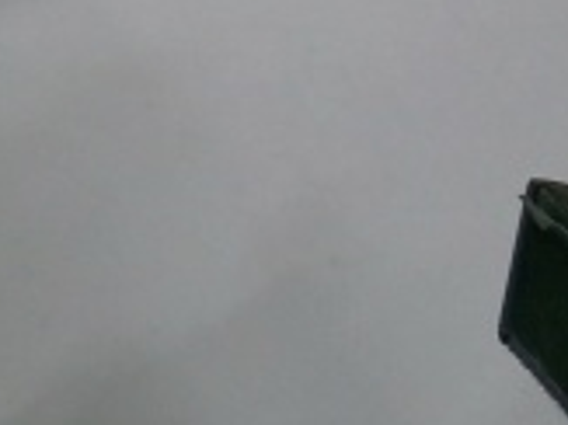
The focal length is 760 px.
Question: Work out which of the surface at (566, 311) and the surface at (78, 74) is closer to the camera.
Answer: The surface at (566, 311).

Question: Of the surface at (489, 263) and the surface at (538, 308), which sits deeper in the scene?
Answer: The surface at (489, 263).

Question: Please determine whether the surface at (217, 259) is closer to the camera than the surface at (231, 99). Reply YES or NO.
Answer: YES.

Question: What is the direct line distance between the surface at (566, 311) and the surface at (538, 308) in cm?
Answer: Approx. 0.5 centimetres.

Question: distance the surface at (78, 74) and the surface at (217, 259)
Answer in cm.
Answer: Approx. 6.1 centimetres.

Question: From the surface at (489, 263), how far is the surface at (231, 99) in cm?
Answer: Approx. 7.1 centimetres.

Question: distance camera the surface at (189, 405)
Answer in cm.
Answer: Approx. 14.3 centimetres.

